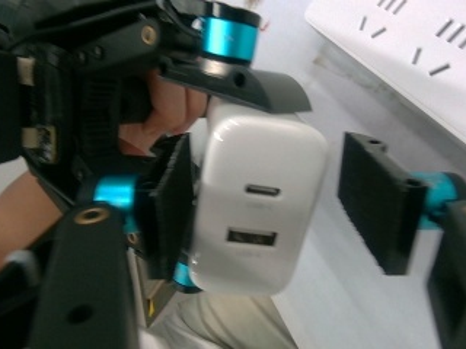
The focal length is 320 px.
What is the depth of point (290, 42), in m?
0.261
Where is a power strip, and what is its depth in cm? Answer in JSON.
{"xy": [459, 53], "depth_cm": 12.6}
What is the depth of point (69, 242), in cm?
6.4
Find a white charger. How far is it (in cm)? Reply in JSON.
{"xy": [265, 150], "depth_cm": 7.0}
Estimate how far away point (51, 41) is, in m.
0.121
